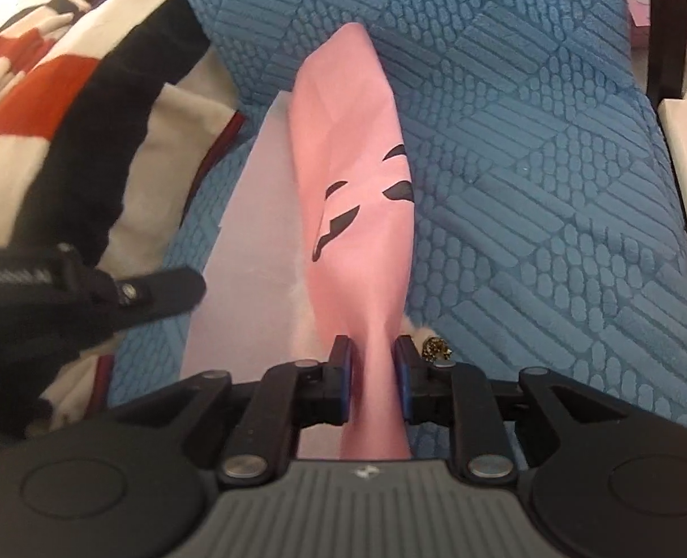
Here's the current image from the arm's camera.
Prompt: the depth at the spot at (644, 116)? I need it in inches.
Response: 8.4 inches.

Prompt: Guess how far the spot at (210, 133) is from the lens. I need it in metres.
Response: 0.321 metres.

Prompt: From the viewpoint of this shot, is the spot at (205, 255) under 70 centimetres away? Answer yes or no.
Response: Yes.

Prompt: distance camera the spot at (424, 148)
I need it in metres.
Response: 0.257 metres.

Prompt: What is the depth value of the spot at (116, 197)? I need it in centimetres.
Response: 27.6 centimetres.

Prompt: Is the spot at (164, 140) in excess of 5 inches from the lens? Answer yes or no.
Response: Yes.

